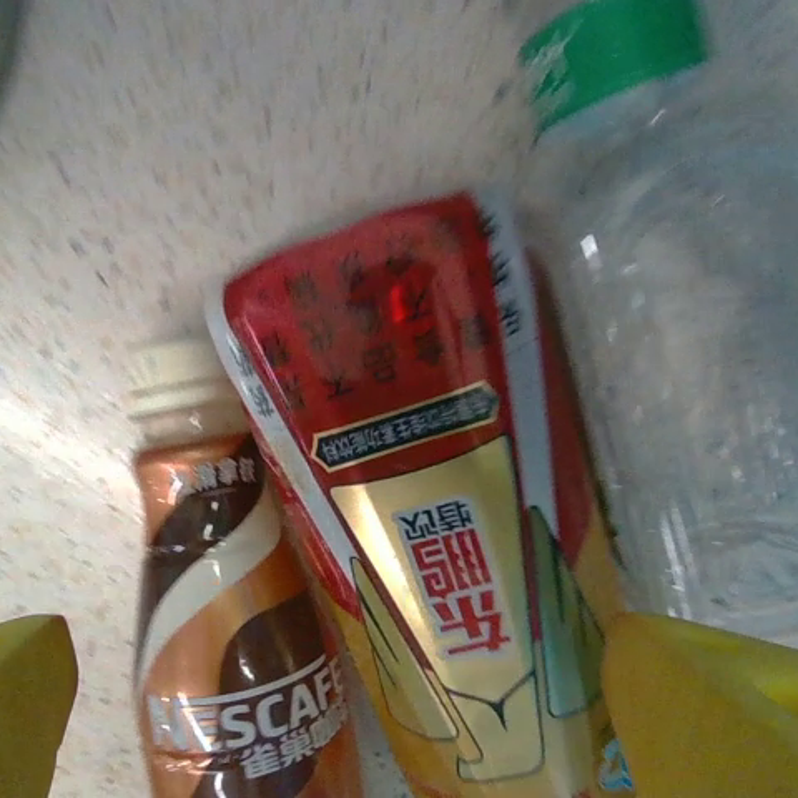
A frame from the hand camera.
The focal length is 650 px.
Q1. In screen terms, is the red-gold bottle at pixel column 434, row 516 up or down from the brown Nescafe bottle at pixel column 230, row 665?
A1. up

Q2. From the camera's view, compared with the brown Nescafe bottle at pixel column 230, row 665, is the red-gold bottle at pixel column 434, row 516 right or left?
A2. right

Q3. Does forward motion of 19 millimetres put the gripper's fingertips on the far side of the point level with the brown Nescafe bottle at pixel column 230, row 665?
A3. no

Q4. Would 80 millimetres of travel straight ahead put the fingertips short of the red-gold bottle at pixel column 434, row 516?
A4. no

